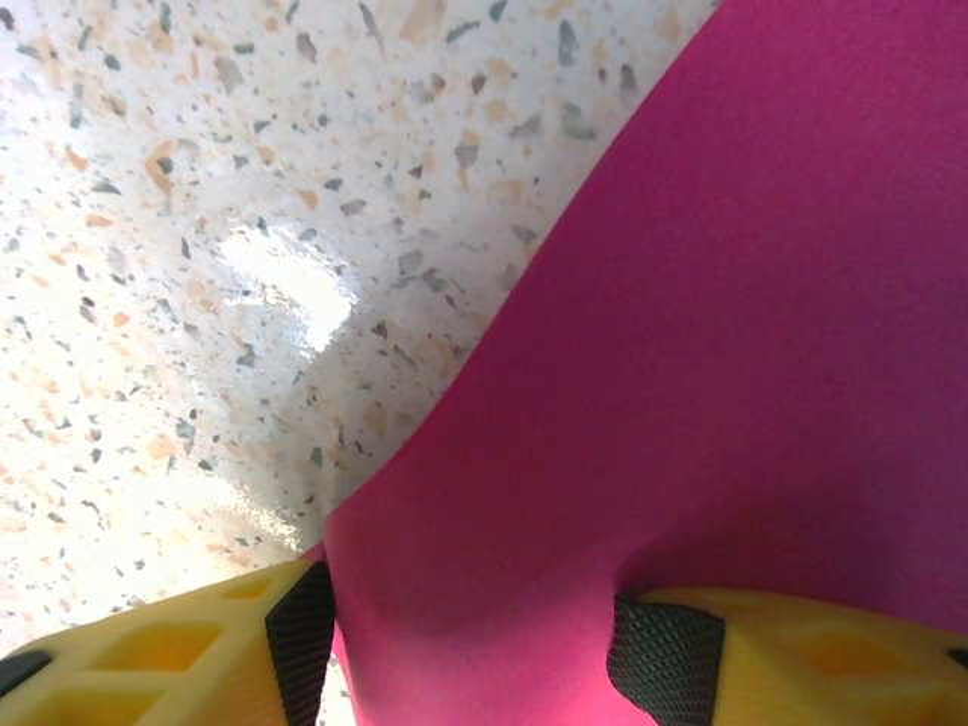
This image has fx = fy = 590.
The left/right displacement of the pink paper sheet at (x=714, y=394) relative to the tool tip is 2.6 cm to the right.
